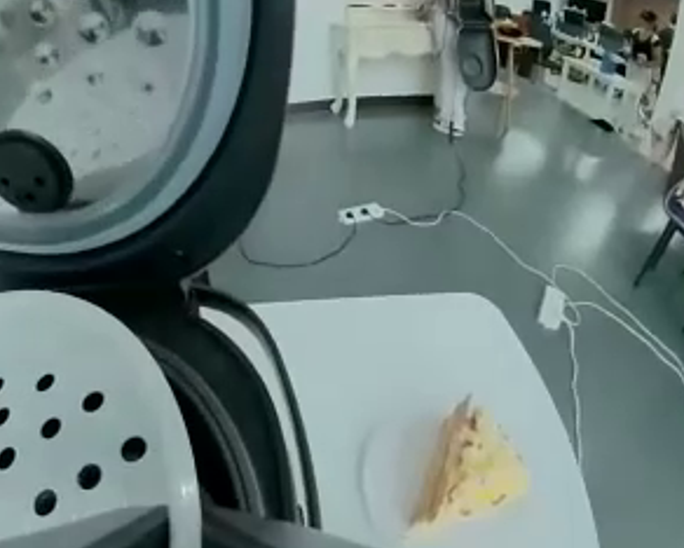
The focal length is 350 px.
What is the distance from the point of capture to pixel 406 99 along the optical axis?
3231mm

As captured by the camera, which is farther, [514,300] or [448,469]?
[514,300]

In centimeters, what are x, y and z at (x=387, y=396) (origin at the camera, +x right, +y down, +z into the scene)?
(5.1, 12.2, 36.3)

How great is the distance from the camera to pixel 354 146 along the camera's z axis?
2558mm

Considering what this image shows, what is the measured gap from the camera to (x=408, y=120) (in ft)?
9.78

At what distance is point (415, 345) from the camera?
41.5cm

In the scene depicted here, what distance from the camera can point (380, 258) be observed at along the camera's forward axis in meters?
1.68

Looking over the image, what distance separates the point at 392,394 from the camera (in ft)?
1.20

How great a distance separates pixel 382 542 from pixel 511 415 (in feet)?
0.61

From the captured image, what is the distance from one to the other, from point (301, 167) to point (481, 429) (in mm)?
2214

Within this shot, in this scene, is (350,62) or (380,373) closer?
(380,373)

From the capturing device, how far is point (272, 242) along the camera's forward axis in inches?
67.96

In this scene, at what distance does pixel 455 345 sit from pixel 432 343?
0.03 m

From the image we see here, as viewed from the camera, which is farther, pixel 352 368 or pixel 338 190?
pixel 338 190

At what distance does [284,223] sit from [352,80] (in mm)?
1470

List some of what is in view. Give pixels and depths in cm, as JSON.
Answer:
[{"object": "cake slice", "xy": [467, 462], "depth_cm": 25.1}]

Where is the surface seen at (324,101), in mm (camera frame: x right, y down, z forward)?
(-78, -1479, 3091)

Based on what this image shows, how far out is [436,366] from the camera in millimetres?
396
